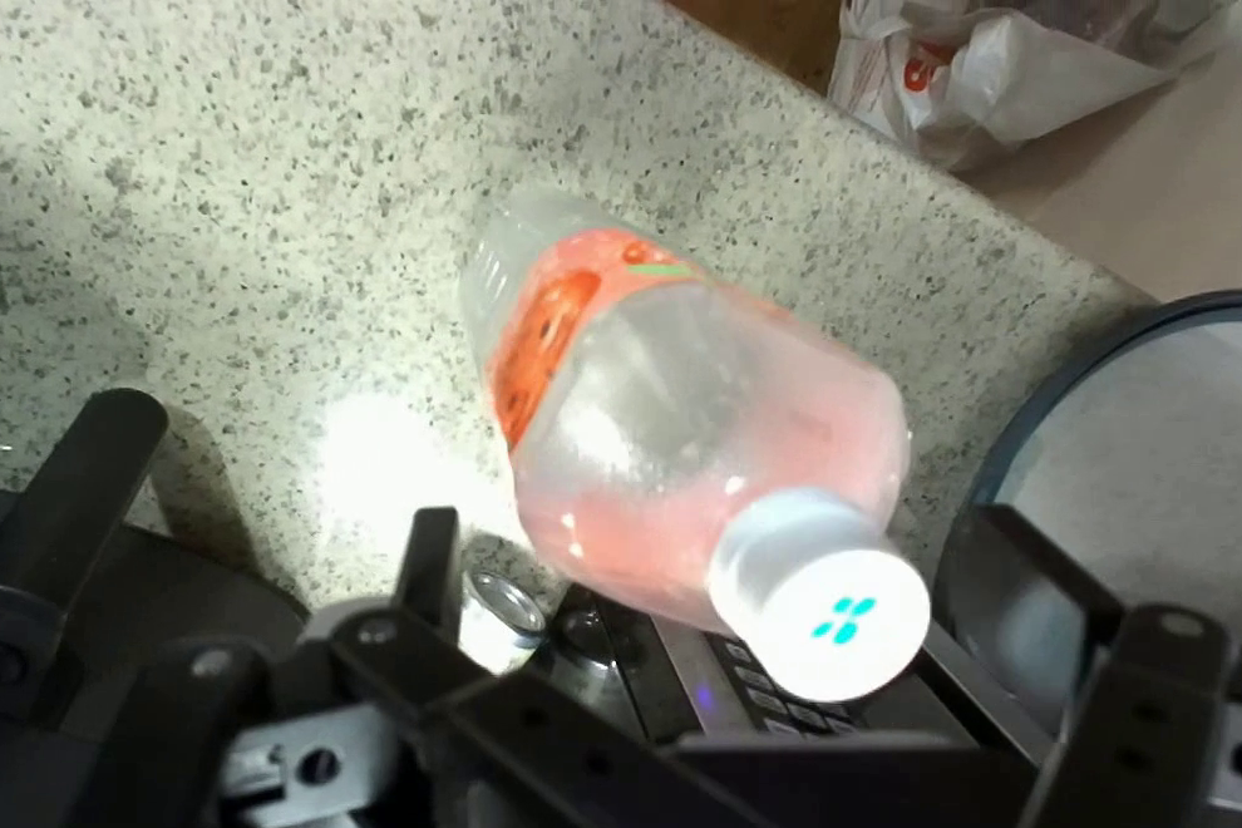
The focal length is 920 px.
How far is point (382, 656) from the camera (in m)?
0.111
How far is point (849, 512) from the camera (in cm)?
17.4
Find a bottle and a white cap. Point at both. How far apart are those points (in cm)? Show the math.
Bottle: pixel (708, 440), depth ≈ 18.7 cm
White cap: pixel (819, 594), depth ≈ 16.5 cm
Gap across the image ≈ 3.2 cm
Depth gap = 18.7 − 16.5 = 2.2 cm
Total distance = √(gap across the image² + depth gap²) = √(3.2² + 2.2²) = 3.9 cm
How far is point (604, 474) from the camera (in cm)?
19.7
